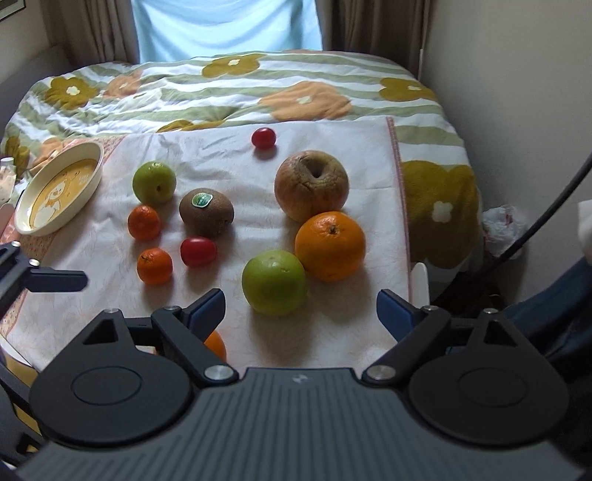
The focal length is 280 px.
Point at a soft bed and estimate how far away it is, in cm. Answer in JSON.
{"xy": [229, 89], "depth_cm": 87.3}
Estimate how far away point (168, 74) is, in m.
0.981
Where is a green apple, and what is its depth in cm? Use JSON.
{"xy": [274, 282], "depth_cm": 20.1}
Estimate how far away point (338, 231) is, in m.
0.217
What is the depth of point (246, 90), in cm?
86.4
